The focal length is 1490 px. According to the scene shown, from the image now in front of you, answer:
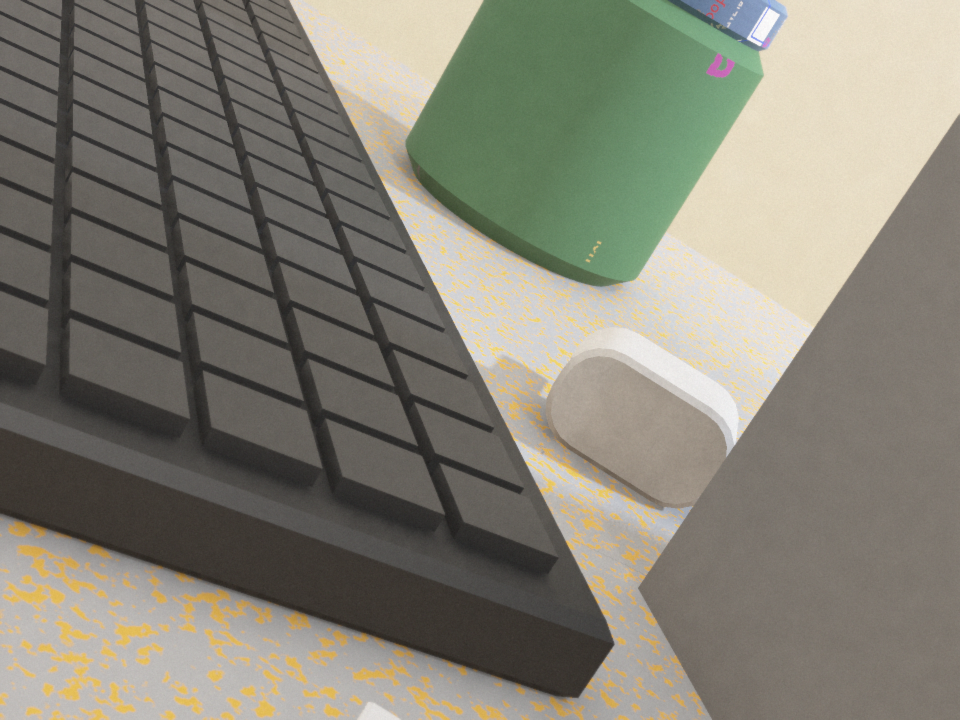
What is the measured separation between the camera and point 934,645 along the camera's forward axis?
0.655ft

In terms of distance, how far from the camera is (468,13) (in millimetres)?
3776

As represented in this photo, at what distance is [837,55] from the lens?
133.78 inches

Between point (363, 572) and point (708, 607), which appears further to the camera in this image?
point (708, 607)

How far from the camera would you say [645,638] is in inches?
9.72

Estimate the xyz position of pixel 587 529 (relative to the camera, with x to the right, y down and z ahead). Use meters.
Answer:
(0.020, 0.031, 0.276)

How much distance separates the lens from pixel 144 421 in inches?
7.36

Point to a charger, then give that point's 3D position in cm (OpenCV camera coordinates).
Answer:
[642, 416], at (3.3, 1.1, 30.3)

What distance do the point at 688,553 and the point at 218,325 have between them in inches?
3.55

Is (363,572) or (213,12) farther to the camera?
(213,12)

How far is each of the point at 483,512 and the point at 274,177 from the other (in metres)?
0.119

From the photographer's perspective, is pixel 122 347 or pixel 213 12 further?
pixel 213 12

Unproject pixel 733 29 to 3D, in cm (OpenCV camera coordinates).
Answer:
(7.1, -9.3, 41.9)

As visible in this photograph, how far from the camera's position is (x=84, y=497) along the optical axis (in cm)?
17.9

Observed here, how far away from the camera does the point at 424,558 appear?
19.7 cm

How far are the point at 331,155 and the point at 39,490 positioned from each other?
18.3cm

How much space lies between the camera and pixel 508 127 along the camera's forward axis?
42.3 centimetres

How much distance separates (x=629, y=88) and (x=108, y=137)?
18.4cm
